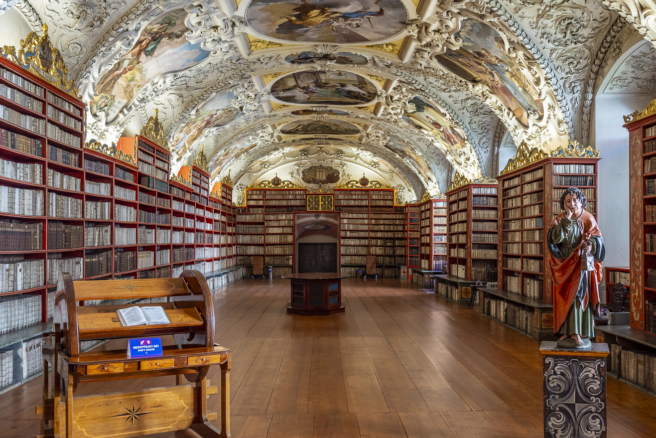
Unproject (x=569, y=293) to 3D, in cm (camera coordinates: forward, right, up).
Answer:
(393, 189, -59)

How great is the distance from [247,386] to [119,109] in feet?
20.1

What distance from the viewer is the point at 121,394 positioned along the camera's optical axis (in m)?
3.82

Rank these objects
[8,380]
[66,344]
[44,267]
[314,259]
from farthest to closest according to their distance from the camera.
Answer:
[314,259] > [44,267] > [8,380] > [66,344]

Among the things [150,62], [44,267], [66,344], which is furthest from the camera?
[150,62]

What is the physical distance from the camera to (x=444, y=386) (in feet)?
17.9

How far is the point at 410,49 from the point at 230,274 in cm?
1263

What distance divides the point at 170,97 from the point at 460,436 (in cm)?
1013

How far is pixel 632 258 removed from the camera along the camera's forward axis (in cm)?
630

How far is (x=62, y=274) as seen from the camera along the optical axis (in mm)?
3677

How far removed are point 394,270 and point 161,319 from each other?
1994 cm

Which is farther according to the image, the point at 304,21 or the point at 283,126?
the point at 283,126

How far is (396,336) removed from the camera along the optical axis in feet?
27.7

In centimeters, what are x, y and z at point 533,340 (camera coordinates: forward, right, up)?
(807, 331, -195)

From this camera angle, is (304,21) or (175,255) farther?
(175,255)

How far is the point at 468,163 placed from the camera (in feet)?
45.3

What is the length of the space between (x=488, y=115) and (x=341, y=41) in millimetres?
4403

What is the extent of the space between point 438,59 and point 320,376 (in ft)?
23.1

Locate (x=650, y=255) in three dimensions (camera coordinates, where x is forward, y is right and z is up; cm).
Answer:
(605, 390, -44)

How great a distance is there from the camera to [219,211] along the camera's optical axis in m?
19.5

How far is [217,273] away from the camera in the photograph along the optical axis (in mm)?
18131

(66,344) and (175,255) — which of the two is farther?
(175,255)

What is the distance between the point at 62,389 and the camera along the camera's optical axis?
3.67m
